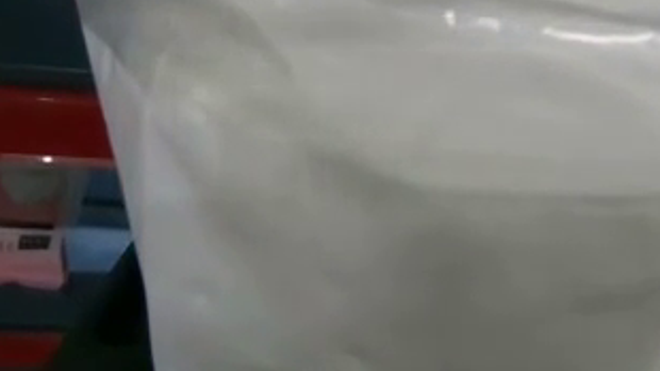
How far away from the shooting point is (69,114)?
0.33 meters

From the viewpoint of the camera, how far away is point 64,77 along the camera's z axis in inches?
12.91

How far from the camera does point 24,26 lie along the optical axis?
0.34 metres

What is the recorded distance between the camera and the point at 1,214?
703mm

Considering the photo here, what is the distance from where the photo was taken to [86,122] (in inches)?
13.13
